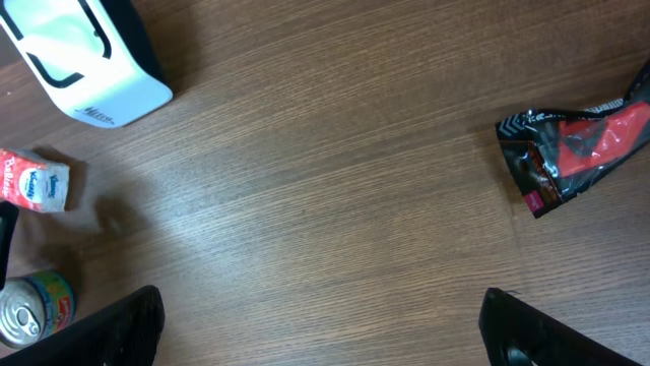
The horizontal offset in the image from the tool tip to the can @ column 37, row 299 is 11 in to the left.
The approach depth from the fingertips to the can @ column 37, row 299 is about 7 in.
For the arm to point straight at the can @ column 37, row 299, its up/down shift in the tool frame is 7 in down.
